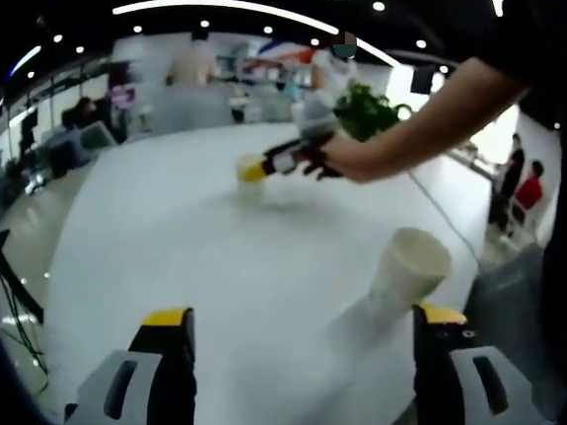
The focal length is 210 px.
**Question:** Measure how much further back the white round table located at x=188, y=262 is relative to the white paper cup located at x=402, y=271. [cm] Answer in JSON.
**Answer:** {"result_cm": 11.0}

**Question:** Pick the nearer of the spot at x=322, y=228 and the spot at x=383, y=49. Answer in JSON.
**Answer:** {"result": "spot at x=322, y=228"}

**Question:** The white paper cup located at x=402, y=271 to the spot at x=383, y=49, how far (cm)? Answer in JSON.
**Answer:** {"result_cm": 598.4}

**Question:** depth from camera for the spot at x=279, y=193
[cm] Answer in JSON.
**Answer:** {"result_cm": 46.0}

**Question:** dist the spot at x=265, y=292 to the white round table located at x=188, y=262 (cm)? Answer in JSON.
**Answer:** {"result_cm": 11.9}

**Question:** the spot at x=265, y=292 or the spot at x=448, y=203 nearer to camera
Answer in JSON.
**Answer:** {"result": "spot at x=265, y=292"}

